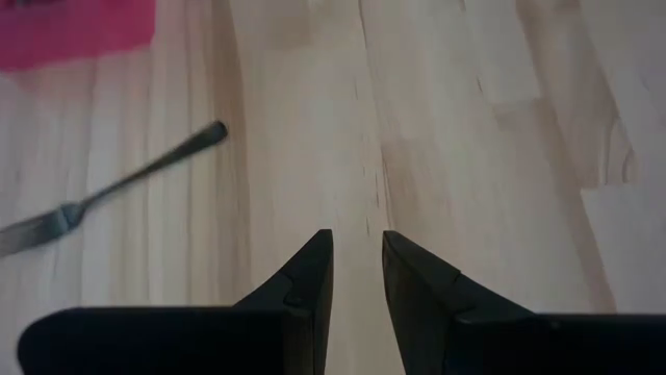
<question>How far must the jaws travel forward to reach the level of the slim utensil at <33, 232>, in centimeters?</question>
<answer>about 15.4 cm</answer>
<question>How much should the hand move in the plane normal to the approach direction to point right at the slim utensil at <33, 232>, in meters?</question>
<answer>left by 0.265 m / down by 0.074 m</answer>
